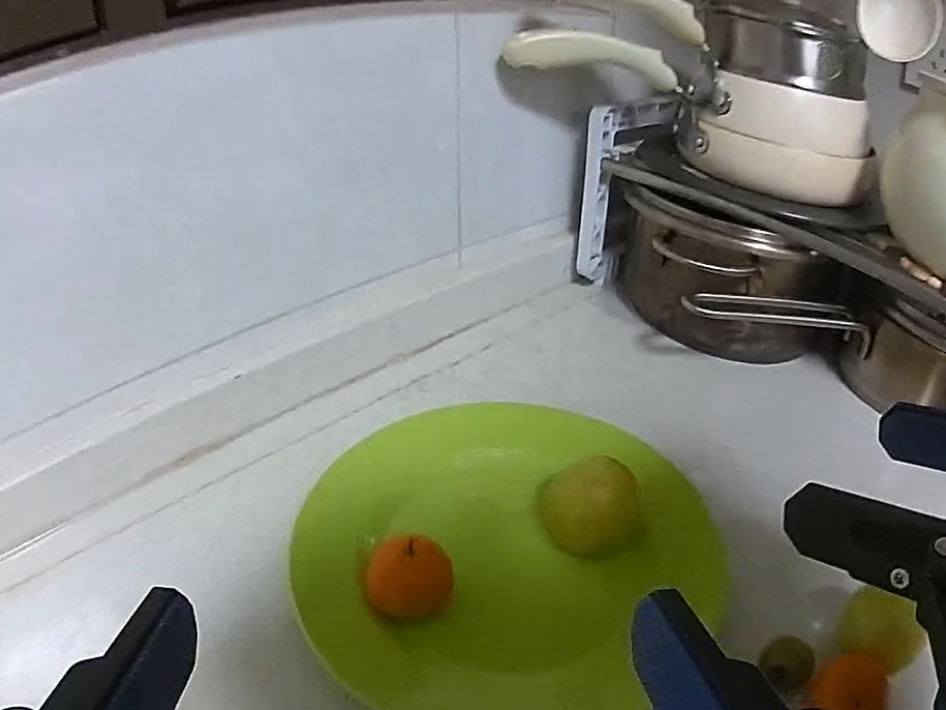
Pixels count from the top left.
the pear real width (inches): 2
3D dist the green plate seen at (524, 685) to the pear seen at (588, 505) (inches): 4
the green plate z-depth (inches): 10
